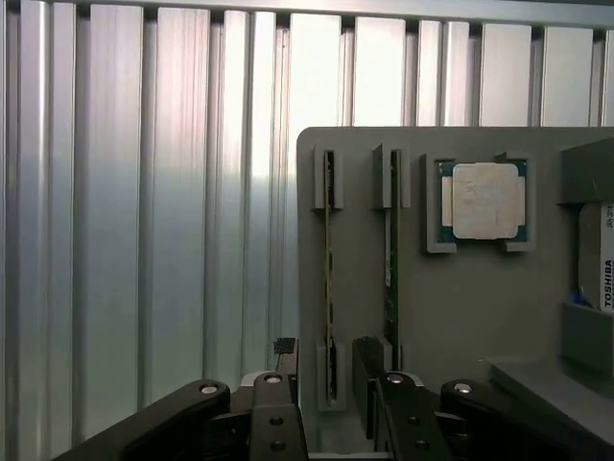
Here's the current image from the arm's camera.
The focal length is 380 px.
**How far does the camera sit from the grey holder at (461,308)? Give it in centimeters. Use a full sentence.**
The estimated depth of the grey holder at (461,308) from the camera is 22.8 centimeters.

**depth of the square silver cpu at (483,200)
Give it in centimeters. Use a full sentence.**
Measured from the camera, the square silver cpu at (483,200) is 21.4 centimeters away.

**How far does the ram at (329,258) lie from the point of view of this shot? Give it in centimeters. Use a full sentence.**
The estimated depth of the ram at (329,258) from the camera is 21.8 centimeters.

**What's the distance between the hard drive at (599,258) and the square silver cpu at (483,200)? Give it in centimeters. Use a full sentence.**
The square silver cpu at (483,200) lies at a distance from the hard drive at (599,258) of about 7.1 centimeters.

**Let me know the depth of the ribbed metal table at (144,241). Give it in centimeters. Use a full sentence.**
The z-distance from the camera to the ribbed metal table at (144,241) is 23.0 centimeters.

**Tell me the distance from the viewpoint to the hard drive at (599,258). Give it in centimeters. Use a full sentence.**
The distance from the camera to the hard drive at (599,258) comes out to 20.8 centimeters.

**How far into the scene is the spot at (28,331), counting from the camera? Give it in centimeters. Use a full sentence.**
From the viewpoint of this photo, the spot at (28,331) is 22.9 centimeters away.

